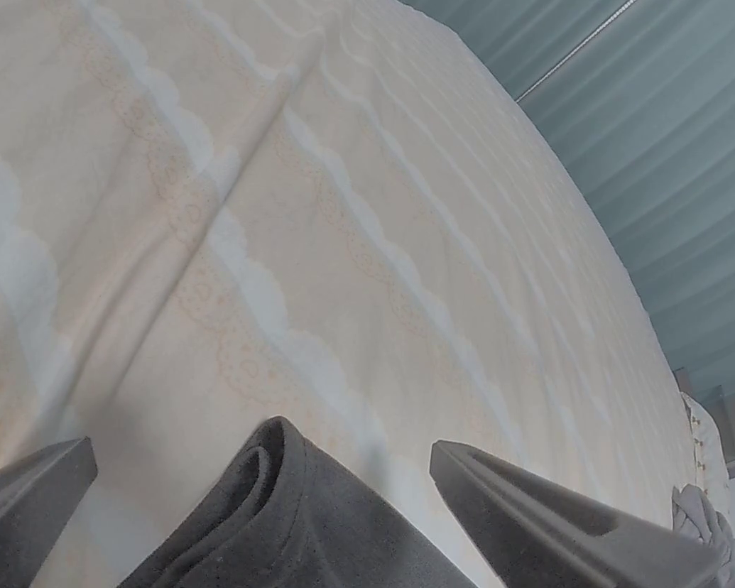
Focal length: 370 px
which farther point (137, 549) or point (268, 424) = point (268, 424)
point (543, 259)/point (197, 5) farther from lens = point (543, 259)
point (435, 204) observed depth = 24 centimetres
distance camera to point (63, 438) = 6 centimetres
point (326, 216) distance from viewpoint = 15 centimetres
point (268, 424) / point (197, 5) distance = 23 centimetres
distance between point (543, 259) and point (326, 216) = 28 centimetres
